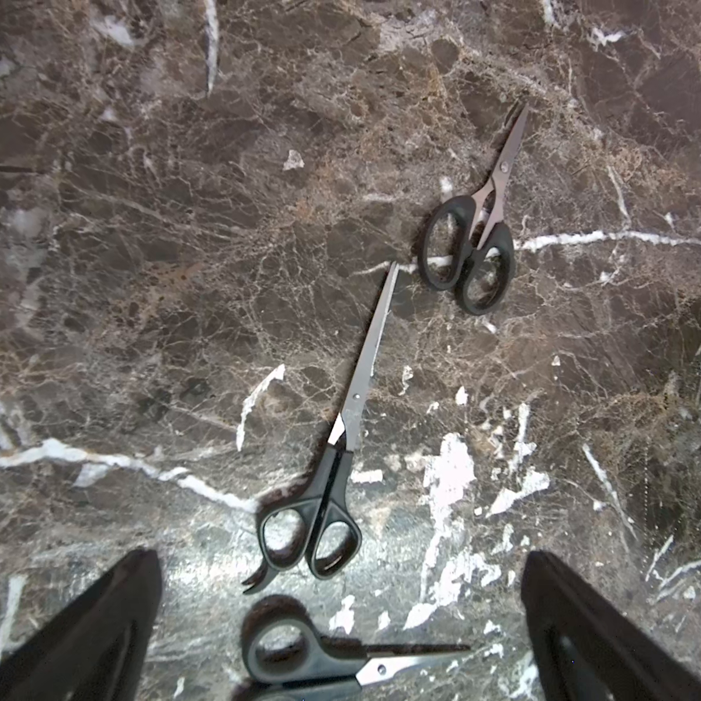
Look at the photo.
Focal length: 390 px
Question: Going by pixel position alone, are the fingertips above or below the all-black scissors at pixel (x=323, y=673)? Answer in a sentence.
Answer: The fingertips appear above the all-black scissors at pixel (x=323, y=673) in the image.

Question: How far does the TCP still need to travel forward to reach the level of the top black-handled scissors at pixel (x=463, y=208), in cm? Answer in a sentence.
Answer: The forward distance from the fingertips along the tool axis to the top black-handled scissors at pixel (x=463, y=208) is 15.6 centimetres.

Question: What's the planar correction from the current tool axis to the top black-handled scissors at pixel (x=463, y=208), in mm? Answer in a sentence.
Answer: The alignment correction needed for the top black-handled scissors at pixel (x=463, y=208) in the gripper frame is 66 millimetres right and 56 millimetres up.

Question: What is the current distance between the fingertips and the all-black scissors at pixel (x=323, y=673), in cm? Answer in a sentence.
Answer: The gap between the jaw tips and the all-black scissors at pixel (x=323, y=673) is about 14.0 centimetres.

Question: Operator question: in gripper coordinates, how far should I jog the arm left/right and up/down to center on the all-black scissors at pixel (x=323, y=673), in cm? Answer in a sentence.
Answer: Aligning the claw with the all-black scissors at pixel (x=323, y=673) in gripper coordinates takes 0.8 centimetres left and 13.3 centimetres down.

